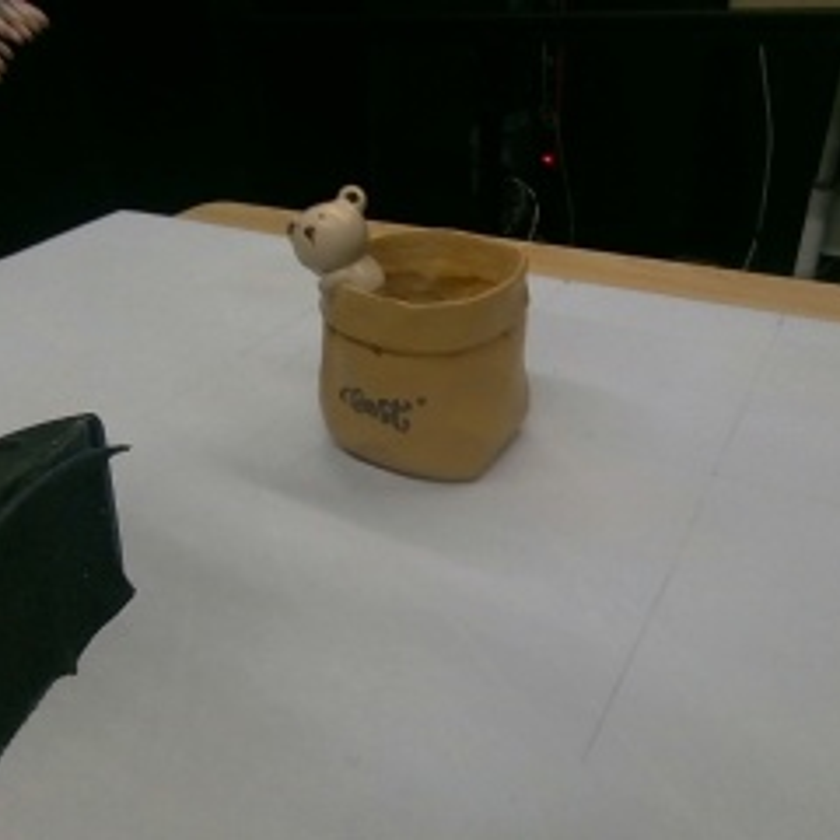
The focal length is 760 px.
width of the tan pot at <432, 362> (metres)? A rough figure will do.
0.07 metres
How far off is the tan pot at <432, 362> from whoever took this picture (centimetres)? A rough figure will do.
26 centimetres
